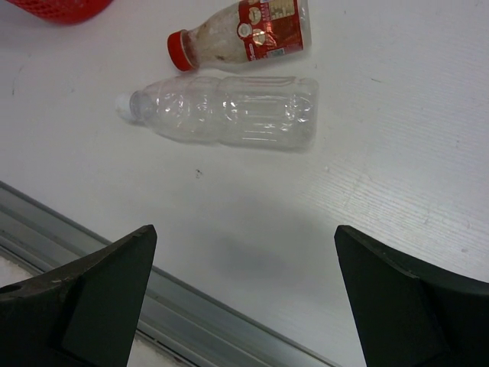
Which way is the bottle at 254,112 from the fingertips, left or right, and how far? A rough figure will do.
Answer: Right: 1 cm
Which way is the red cap from the fingertips, left or right, and how far? A rough figure will do.
Answer: Left: 7 cm
Distance the end effector must still advance to draw level with the bottle at 254,112? A rough figure will do.
Answer: 17 cm
Along the direction of approach, how far does the red cap lie ahead of the tips? A rough figure will do.
Answer: 24 cm
